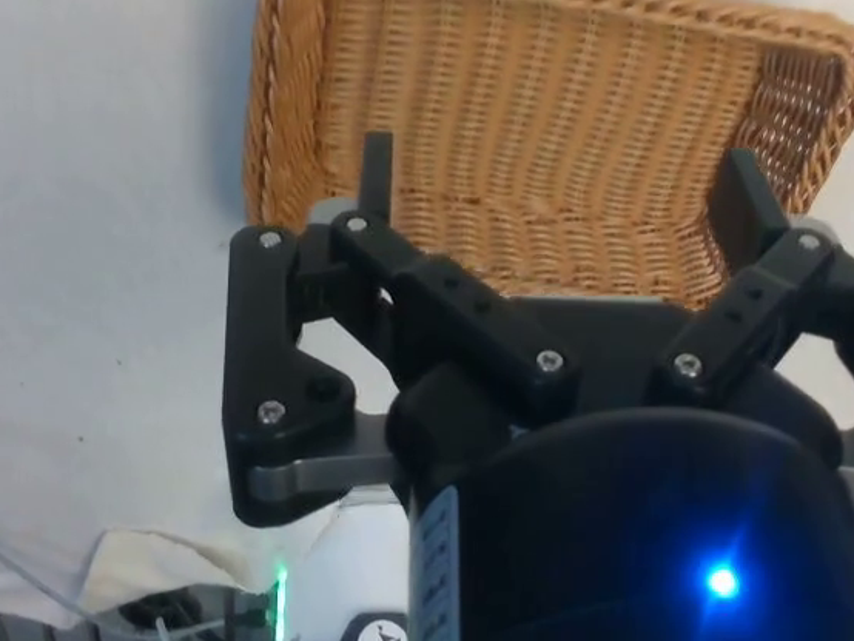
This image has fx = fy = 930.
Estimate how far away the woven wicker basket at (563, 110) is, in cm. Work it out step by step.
Real size ≈ 29.8 cm
Edge pixels: (252, 82), (821, 180)
Size in pixels = √((821 - 252)² + (180 - 82)²) = 577 px
Distance = focal length · real size / size in pixels = 930 · 29.8 / 577 = 48.0 cm
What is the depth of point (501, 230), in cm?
55.3
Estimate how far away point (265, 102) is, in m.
0.44
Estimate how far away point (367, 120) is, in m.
0.51
